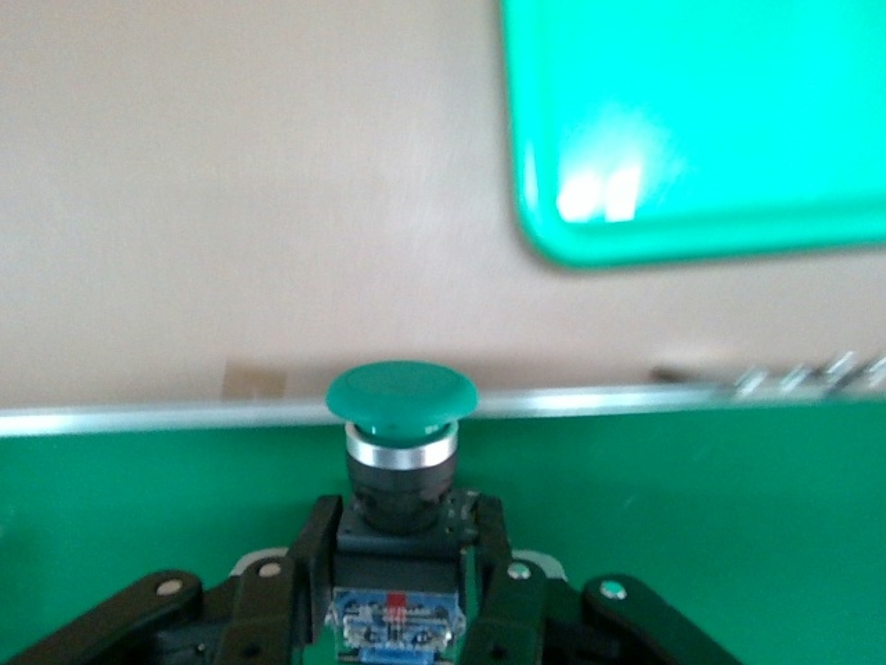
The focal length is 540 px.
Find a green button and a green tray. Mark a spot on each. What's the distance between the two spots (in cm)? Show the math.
Green button: pixel (398, 401), depth ≈ 13.6 cm
Green tray: pixel (687, 128), depth ≈ 24.1 cm
Gap across the image ≈ 16.4 cm
Depth gap = 24.1 − 13.6 = 10.5 cm
Distance = √(gap across the image² + depth gap²) = √(16.4² + 10.5²) = 19.5 cm
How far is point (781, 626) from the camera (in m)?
0.18
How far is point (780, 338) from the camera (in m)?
0.25
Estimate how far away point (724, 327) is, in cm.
24.9
